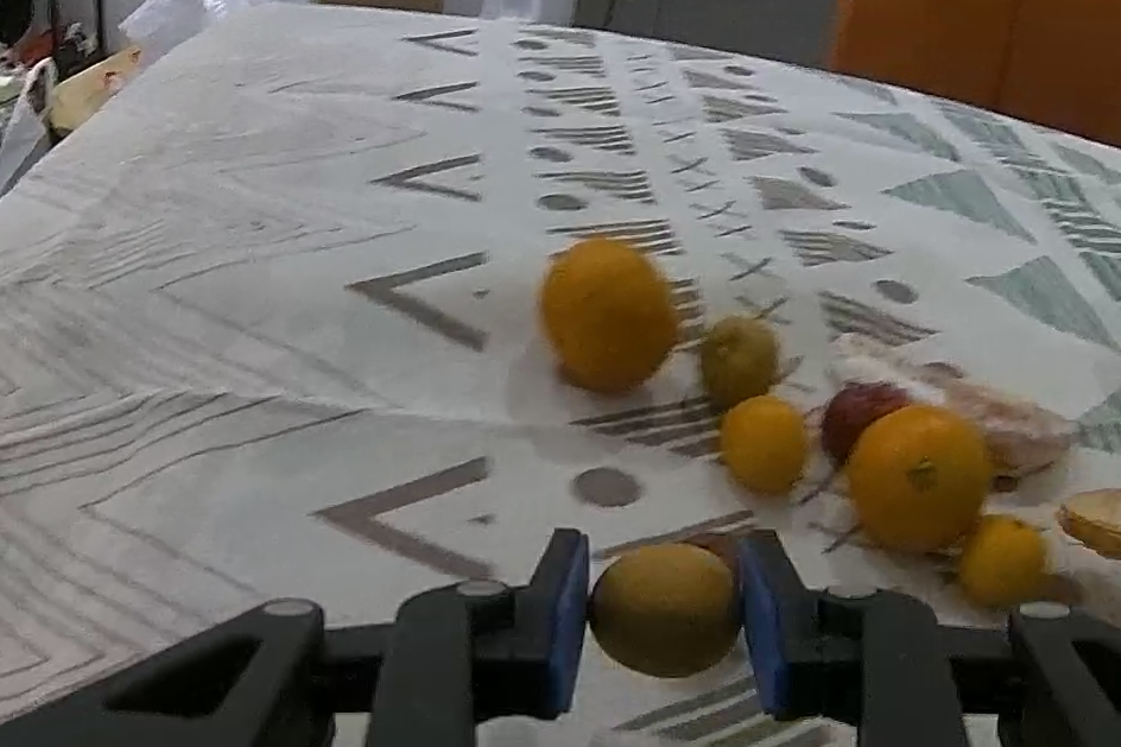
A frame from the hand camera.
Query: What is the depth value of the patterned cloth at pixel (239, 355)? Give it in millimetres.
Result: 225 millimetres
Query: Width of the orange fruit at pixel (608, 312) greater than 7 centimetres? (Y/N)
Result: N
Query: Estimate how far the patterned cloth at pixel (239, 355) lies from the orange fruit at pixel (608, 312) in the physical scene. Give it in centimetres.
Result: 10.5 centimetres
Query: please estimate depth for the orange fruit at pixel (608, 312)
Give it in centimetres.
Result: 23.6 centimetres
